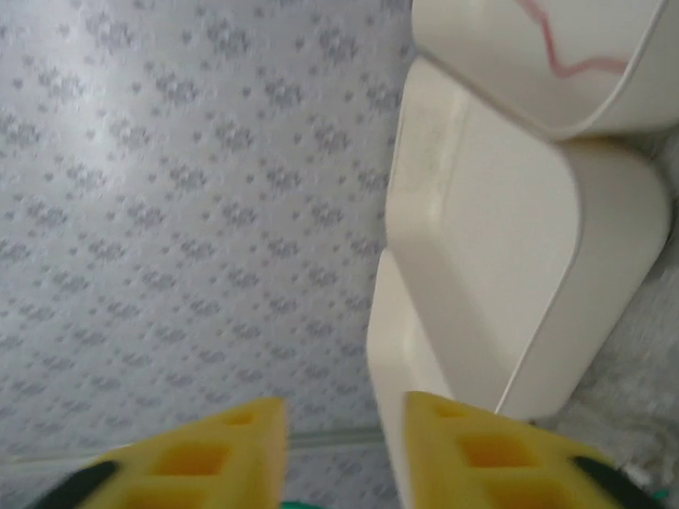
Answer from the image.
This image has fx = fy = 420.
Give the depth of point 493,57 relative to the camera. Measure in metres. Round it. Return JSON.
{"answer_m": 0.41}
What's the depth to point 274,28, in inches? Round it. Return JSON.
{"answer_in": 19}
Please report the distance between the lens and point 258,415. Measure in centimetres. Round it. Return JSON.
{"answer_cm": 9}
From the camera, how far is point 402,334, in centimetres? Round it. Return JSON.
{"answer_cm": 75}
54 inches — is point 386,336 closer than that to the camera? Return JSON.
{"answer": true}
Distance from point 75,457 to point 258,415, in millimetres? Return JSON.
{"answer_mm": 1000}
